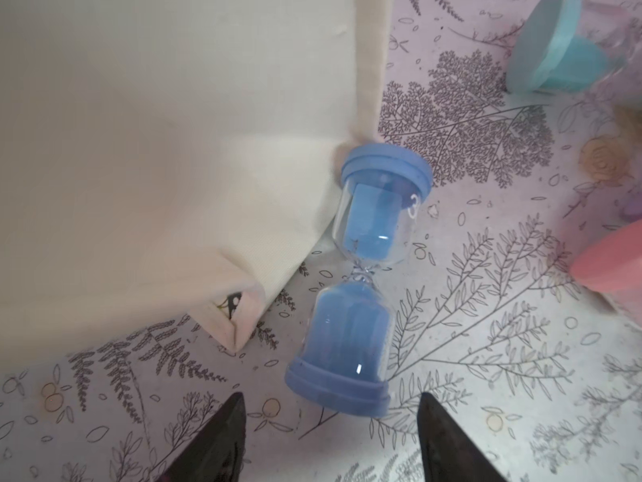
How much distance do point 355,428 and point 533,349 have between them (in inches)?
3.69

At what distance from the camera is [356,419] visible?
4.85 inches

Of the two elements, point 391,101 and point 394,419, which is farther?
point 391,101

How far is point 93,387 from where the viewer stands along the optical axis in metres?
0.135

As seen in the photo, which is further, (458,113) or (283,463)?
(458,113)

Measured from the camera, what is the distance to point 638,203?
0.437ft

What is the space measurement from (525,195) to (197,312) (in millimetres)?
182

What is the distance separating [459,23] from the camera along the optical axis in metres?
0.169

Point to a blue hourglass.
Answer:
(360, 288)

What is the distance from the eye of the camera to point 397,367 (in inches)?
4.99

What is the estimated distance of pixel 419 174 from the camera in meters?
0.113

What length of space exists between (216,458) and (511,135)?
0.193 meters

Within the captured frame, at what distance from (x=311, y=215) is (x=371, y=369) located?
0.071 m

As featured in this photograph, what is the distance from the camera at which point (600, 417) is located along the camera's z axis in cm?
11.6

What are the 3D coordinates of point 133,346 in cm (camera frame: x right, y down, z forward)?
(-9.3, 4.9, 13.8)

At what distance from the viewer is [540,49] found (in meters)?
0.129

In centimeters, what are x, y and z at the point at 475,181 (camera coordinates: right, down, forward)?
(8.6, -3.1, 14.6)

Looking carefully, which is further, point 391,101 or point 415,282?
point 391,101
